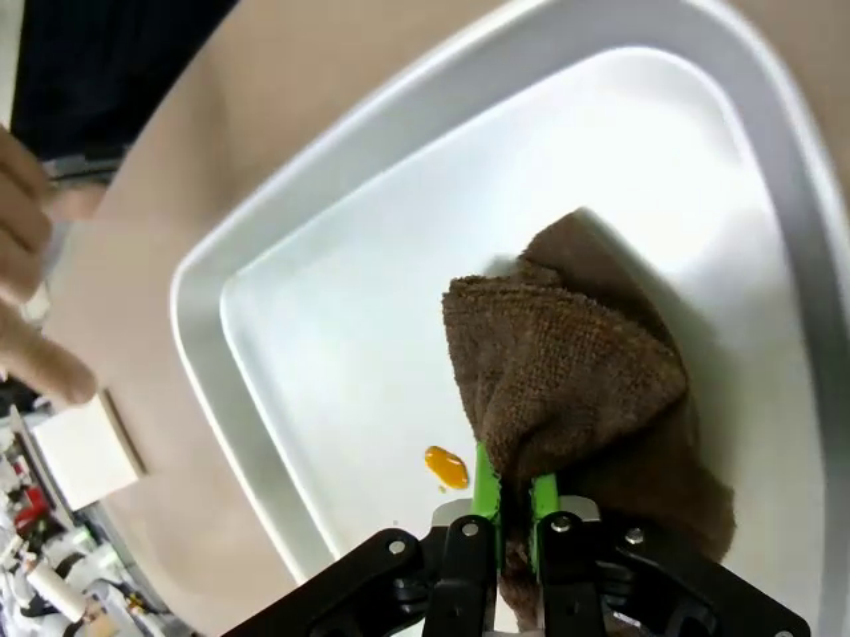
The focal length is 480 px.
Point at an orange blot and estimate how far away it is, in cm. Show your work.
Pixel: (448, 465)
Edge pixels: (430, 446), (465, 489)
Span in pixels = sqrt((465 - 430)**2 + (489 - 446)**2) = 55 px
Real span ~ 2.4 cm
Depth = focal length * real span / span in pixels = 480 * 2.4 / 55 = 20.9 cm
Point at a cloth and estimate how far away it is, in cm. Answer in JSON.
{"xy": [571, 373], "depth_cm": 11.5}
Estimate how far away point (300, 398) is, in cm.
24.3
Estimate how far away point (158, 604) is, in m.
1.74
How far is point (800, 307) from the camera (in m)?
0.11
